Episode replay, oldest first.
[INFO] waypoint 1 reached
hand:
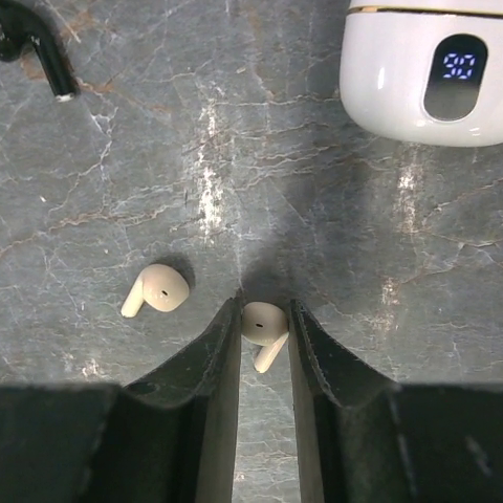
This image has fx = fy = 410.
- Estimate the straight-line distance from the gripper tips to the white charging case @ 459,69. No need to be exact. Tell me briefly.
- About 4in from the white charging case @ 459,69.
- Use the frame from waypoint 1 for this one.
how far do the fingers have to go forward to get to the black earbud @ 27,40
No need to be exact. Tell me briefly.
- It's 2in.
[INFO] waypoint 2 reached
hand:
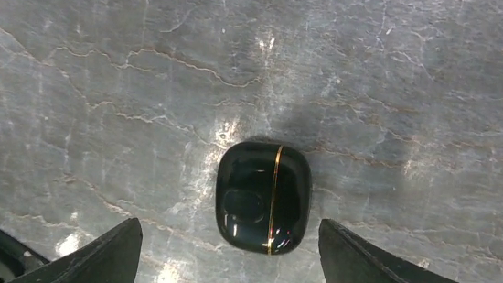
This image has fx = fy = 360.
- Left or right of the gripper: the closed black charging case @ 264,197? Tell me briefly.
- It's right for the closed black charging case @ 264,197.
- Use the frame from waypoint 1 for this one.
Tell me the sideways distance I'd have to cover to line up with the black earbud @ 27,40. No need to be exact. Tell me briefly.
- 3in to the left, roughly.
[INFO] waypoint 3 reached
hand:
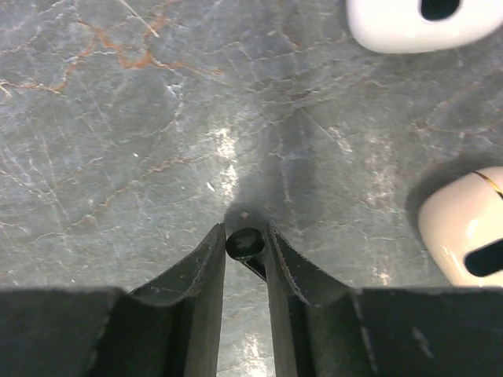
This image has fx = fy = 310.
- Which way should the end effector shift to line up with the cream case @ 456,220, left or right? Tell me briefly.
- Right.
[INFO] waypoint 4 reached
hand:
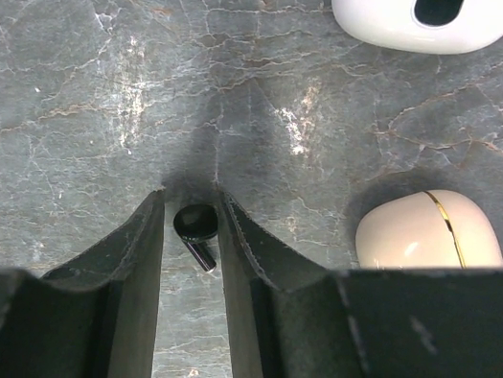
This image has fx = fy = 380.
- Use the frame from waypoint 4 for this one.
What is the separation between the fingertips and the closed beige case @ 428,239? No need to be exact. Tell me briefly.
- About 3in.
